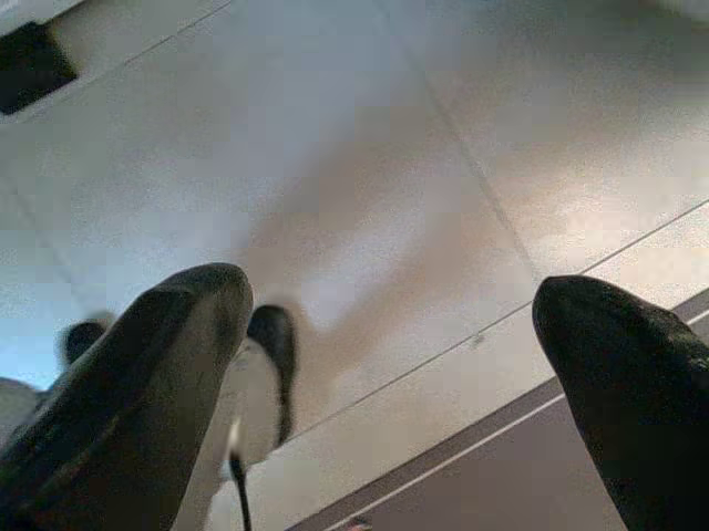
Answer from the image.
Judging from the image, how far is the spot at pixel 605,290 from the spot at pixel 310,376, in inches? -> 23.8
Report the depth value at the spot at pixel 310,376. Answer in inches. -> 25.7
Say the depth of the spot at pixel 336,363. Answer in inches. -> 25.6
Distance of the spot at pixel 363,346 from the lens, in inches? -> 25.5
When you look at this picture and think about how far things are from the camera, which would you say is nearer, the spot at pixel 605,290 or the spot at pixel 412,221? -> spot at pixel 605,290
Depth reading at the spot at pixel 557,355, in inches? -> 3.7
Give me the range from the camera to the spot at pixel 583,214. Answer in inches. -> 24.8
